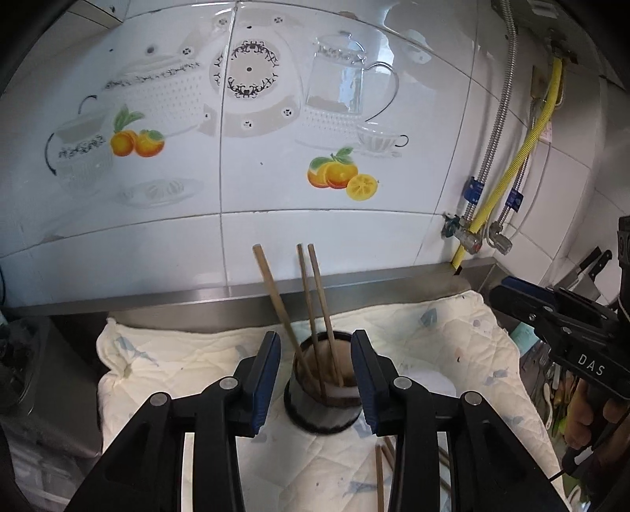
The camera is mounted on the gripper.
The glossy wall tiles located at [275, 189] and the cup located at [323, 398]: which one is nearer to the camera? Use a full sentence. Of the glossy wall tiles located at [275, 189] and the cup located at [323, 398], nearest the camera position is the cup.
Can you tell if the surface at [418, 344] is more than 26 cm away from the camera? Yes
